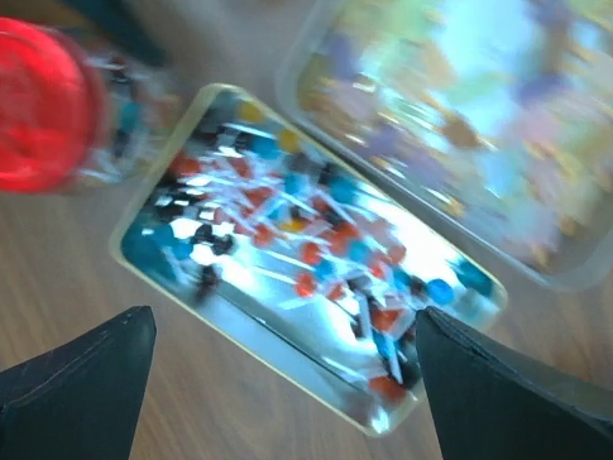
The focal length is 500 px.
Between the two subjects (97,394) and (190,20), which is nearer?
(97,394)

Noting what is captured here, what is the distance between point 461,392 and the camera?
110mm

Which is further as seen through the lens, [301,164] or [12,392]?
[301,164]

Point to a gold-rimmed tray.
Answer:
(302, 249)

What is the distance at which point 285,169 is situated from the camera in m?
0.30

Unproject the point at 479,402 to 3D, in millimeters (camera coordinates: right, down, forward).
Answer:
(35, 35, 100)

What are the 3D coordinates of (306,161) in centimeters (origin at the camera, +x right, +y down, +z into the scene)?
(0.0, -4.0, 29.7)

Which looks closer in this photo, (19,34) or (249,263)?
(19,34)

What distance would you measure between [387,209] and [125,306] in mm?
185

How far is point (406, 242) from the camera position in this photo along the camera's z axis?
305 millimetres

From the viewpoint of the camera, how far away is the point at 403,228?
0.30 meters

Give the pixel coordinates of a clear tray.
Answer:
[479, 110]

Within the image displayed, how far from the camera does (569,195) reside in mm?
293

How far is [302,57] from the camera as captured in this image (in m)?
0.30

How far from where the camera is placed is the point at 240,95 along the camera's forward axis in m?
0.30

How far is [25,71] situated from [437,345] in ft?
0.54

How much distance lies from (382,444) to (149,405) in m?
0.17

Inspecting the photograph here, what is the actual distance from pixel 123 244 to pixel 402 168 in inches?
7.16

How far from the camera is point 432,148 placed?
29.4 centimetres
